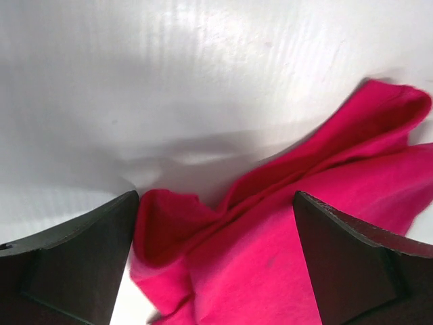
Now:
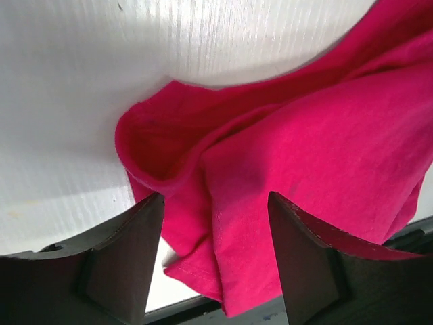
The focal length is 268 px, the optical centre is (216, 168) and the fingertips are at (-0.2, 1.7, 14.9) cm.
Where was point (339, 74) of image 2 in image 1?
[312, 163]
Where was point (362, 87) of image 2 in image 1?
[332, 177]
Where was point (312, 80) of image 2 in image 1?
[288, 166]
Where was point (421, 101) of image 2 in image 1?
[387, 191]
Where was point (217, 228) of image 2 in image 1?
[198, 296]
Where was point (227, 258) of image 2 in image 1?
[208, 323]
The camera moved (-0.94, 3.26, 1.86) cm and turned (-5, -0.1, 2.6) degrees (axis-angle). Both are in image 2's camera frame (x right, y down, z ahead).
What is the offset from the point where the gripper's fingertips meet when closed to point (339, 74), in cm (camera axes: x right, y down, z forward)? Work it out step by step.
Match in image 1: (312, 163)
Lens distortion: small
Corrected for the turn = (312, 163) rotated by (5, 0.1, -2.6) degrees = (312, 135)
Shift in y = 135 − 74 = 61 px
Pixels from centre = 135 − 168 = -33 px
Depth = (focal length × move down − pixels from centre × move ahead) / shift = (268 × 3.26 − (-33) × 1.86) / 61 = (873.68 − (-61.38)) / 61 = 935.06 / 61 = 15.3 cm
Right of the camera ≈ 7.1 cm
Down from the camera ≈ -5.5 cm
From the fingertips = (right, down, depth) − fingertips = (7.1, -5.5, 15.3) − (-0.2, 1.7, 14.9) = (7.3, -7.2, 0.4) cm
Between the fingers? no
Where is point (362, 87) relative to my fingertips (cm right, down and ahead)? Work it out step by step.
Match in image 1: (332, 177)
Lens distortion: small
Corrected for the turn = (332, 177) rotated by (5, 0.1, -2.6) degrees = (333, 148)
Shift in y = 148 − 87 = 61 px
Pixels from centre = 148 − 168 = -20 px
Depth = (focal length × move down − pixels from centre × move ahead) / shift = (268 × 3.26 − (-20) × 1.86) / 61 = (873.68 − (-37.2)) / 61 = 910.88 / 61 = 14.9 cm
Right of the camera ≈ 8.3 cm
Down from the camera ≈ -4.6 cm
From the fingertips = (right, down, depth) − fingertips = (8.3, -4.6, 14.9) − (-0.2, 1.7, 14.9) = (8.5, -6.3, 0.0) cm
Between the fingers? no
